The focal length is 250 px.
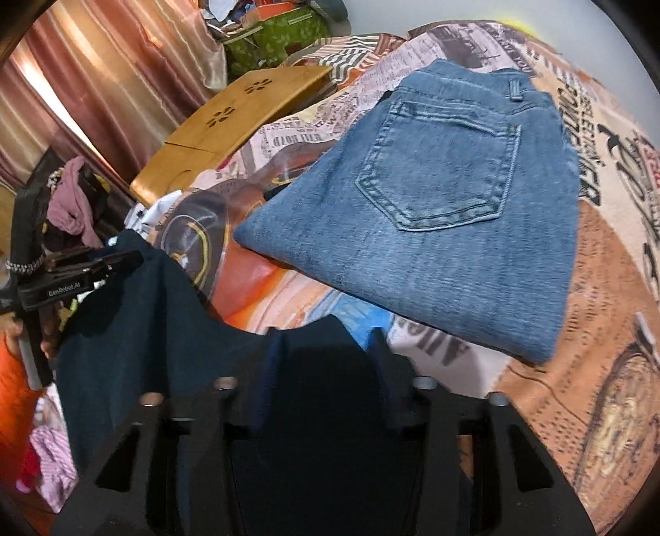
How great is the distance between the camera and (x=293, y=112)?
0.457 m

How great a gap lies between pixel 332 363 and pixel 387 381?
0.045 m

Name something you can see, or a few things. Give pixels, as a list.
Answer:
- bed (597,330)
- curtain (103,83)
- dark navy pants (136,330)

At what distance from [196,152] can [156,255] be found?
1.102 feet

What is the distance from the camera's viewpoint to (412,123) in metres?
0.173

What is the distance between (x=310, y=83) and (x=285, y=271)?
485 millimetres

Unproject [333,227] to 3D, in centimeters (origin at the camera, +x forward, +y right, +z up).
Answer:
(16.4, 0.6, 3.0)

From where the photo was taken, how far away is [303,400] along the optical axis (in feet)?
0.349

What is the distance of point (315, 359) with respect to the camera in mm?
118

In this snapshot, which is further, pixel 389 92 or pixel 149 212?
pixel 149 212

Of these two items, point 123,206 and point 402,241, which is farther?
point 123,206

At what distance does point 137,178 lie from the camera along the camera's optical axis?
1.639ft

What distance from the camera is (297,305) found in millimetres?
163

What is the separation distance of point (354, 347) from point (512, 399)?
0.087 m

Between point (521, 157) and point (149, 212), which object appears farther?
point (149, 212)

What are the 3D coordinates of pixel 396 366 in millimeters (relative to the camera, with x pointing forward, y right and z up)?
(84, 26, -33)

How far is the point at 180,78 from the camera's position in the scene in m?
0.918

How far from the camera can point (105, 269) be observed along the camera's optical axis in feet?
0.569
